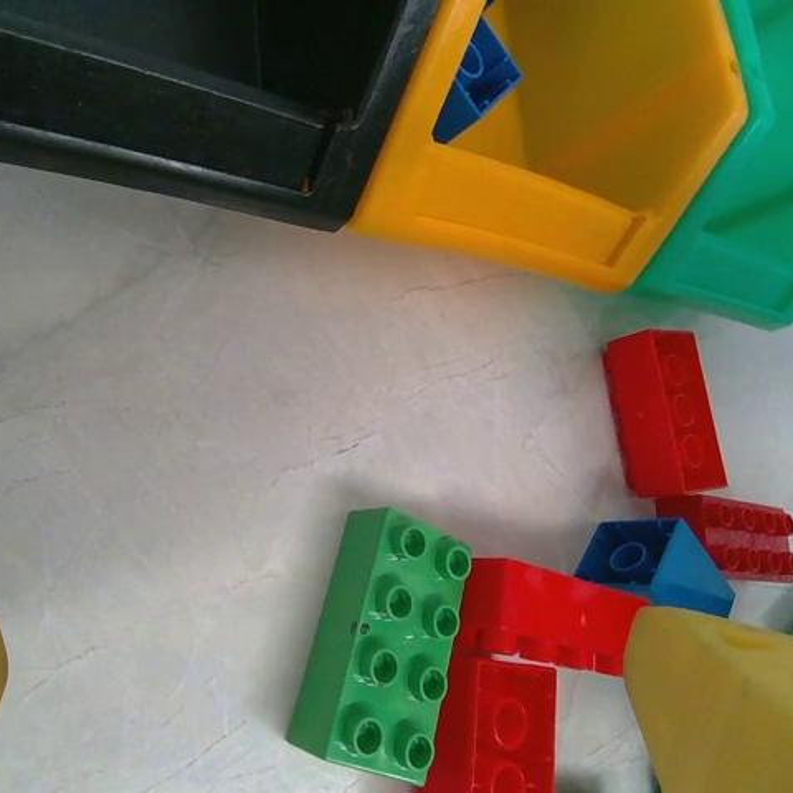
If you want to line up with the red brick at column 542, row 612, is it a left or a right move? Answer in JSON.
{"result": "right"}
If you want to line up with the green eight-stud brick at column 385, row 661, is it a left or a right move? Answer in JSON.
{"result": "right"}
How far ahead of the fingertips, in the direction they point, is the green eight-stud brick at column 385, row 661 (cm)? Answer in JSON.
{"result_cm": 4.9}
